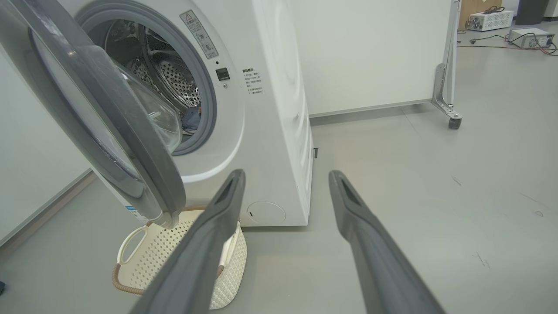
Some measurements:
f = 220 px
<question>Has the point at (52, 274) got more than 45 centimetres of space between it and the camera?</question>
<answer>yep</answer>
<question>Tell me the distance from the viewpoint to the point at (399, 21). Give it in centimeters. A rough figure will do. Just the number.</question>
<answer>81</answer>
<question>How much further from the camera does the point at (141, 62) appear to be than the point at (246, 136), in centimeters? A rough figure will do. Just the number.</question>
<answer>24</answer>
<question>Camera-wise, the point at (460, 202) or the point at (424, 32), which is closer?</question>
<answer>point at (460, 202)</answer>
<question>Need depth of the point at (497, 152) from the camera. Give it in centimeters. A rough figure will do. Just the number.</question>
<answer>68</answer>
